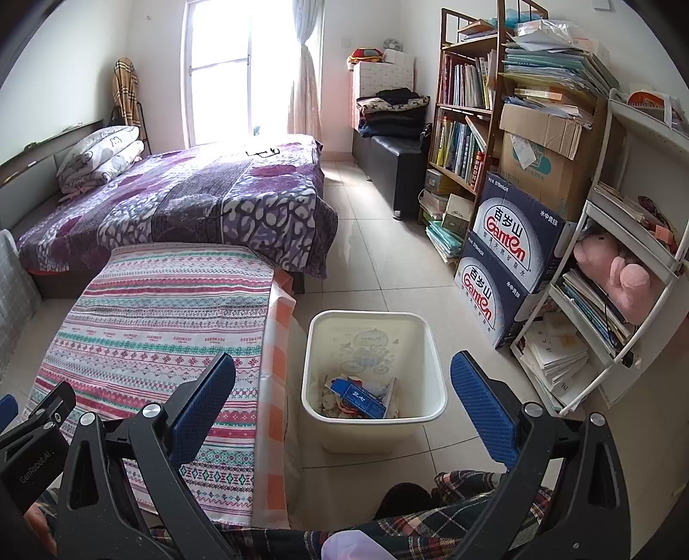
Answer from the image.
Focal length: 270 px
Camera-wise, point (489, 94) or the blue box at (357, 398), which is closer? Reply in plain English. Out of point (489, 94) and the blue box at (357, 398), closest to the camera is the blue box at (357, 398).
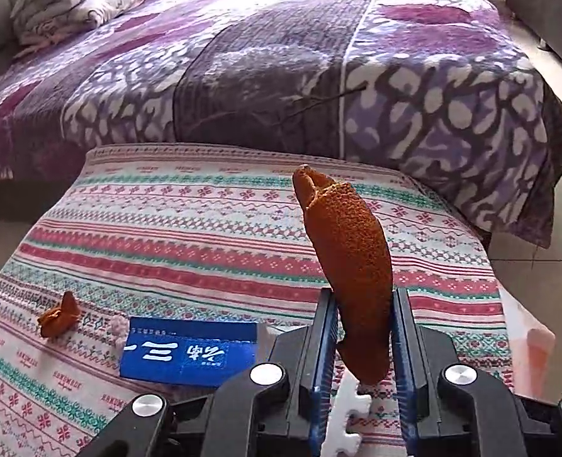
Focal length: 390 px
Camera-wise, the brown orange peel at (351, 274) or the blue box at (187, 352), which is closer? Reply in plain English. Out of the brown orange peel at (351, 274) and the blue box at (187, 352), closest to the camera is the brown orange peel.
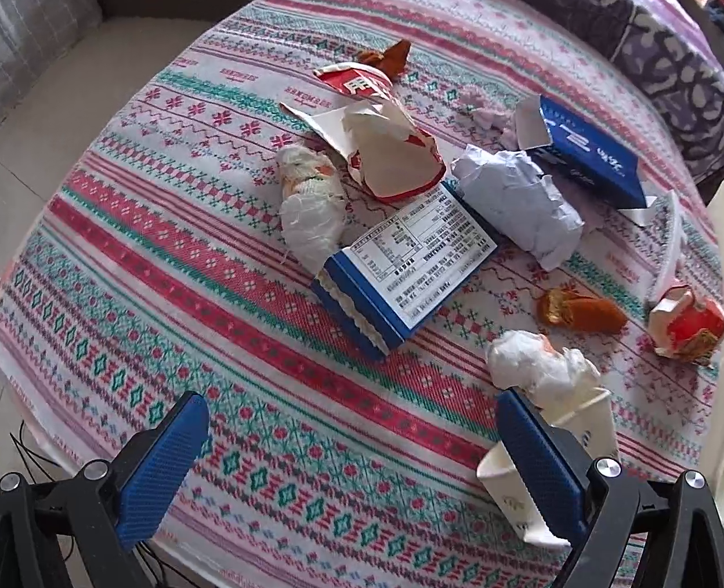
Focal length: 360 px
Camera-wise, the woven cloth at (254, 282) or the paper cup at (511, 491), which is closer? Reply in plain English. Out of the woven cloth at (254, 282) and the paper cup at (511, 491), closest to the camera is the paper cup.
